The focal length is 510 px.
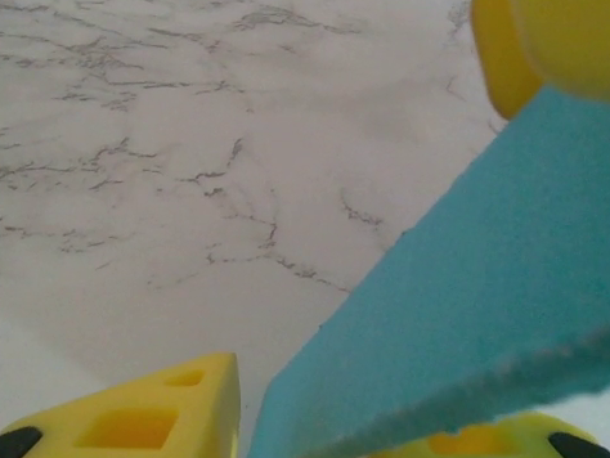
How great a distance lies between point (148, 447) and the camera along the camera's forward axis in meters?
0.072

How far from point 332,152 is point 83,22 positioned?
10.5 cm

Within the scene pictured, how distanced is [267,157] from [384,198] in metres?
0.047

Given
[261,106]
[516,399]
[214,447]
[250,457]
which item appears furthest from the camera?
[261,106]

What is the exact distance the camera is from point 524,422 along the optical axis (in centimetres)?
6.8

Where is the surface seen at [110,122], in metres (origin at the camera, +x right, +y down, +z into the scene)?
(-0.065, -0.035, 0.165)

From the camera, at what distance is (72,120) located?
161 mm

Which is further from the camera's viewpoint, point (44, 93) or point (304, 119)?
point (304, 119)

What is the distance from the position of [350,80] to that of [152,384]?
0.574 ft

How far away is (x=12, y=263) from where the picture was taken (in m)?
0.131

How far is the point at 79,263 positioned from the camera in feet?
0.453

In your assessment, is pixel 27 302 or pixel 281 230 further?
pixel 281 230

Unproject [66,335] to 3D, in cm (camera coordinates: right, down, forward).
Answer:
(-6.1, 2.7, 12.7)

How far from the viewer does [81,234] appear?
0.142m

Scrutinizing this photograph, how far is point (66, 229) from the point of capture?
0.141m

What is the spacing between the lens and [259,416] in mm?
131

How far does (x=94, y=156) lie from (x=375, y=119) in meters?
0.114

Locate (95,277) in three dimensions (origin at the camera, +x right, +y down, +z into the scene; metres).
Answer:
(-0.058, 0.013, 0.138)

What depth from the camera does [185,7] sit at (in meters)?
0.208

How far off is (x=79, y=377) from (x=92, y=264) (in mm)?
31

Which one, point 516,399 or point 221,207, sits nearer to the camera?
point 516,399

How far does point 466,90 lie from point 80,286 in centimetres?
20.0

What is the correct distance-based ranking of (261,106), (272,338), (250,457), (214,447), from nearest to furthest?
(214,447) < (250,457) < (272,338) < (261,106)
